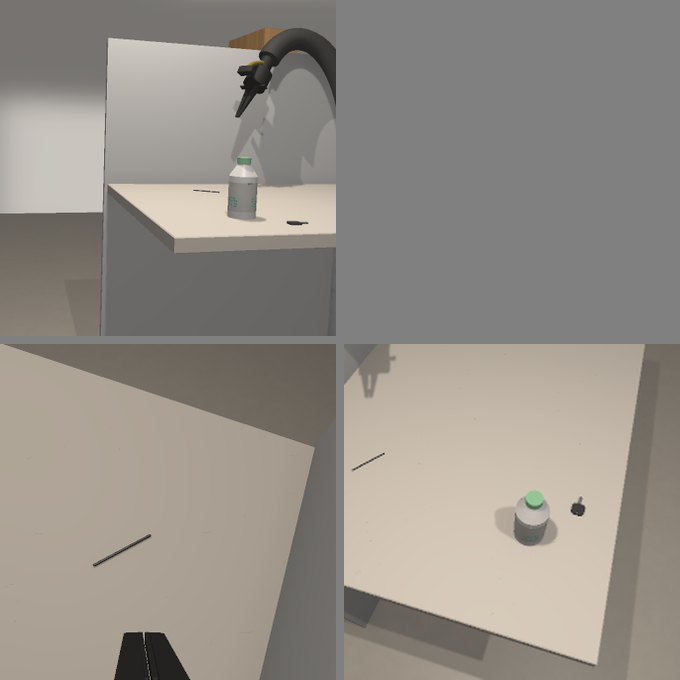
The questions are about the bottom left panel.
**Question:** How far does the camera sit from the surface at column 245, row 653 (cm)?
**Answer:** approx. 34.0 centimeters

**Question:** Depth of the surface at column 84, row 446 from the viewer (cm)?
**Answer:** approx. 43.6 centimeters

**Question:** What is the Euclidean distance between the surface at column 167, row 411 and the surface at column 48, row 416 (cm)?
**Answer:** approx. 18.2 centimeters

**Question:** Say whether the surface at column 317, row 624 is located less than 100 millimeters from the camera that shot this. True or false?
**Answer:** false

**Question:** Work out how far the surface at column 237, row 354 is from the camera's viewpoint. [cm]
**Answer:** approx. 190.8 centimeters

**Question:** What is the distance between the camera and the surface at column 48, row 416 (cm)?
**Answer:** approx. 45.4 centimeters

